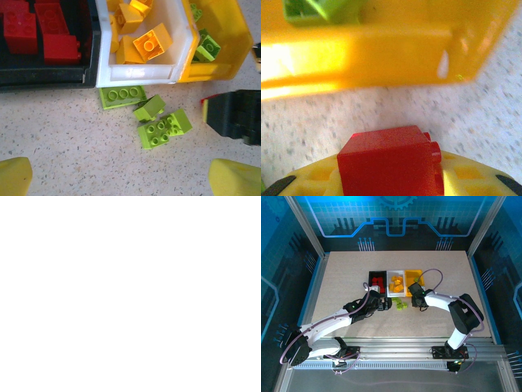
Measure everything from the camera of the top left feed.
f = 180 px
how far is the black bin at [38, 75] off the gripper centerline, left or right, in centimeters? Estimate: 8.5 cm left.
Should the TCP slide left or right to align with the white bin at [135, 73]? Going by the photo, right.
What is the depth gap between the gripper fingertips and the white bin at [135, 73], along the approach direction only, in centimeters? Close to 15.3 cm.
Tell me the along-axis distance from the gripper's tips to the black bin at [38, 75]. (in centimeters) About 11.1 cm.
